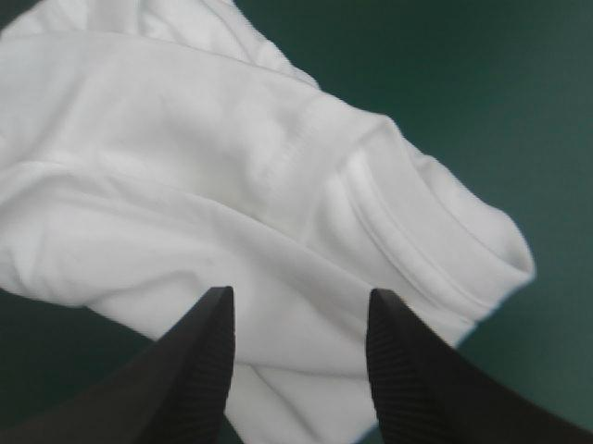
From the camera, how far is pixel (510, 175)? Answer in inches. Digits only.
8.1
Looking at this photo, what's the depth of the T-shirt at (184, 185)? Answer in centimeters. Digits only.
20.7
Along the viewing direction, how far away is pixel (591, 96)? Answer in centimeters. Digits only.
19.7
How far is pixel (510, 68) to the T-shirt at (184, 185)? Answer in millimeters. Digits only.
156
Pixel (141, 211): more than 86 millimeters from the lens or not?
Yes
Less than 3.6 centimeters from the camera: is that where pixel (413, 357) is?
No
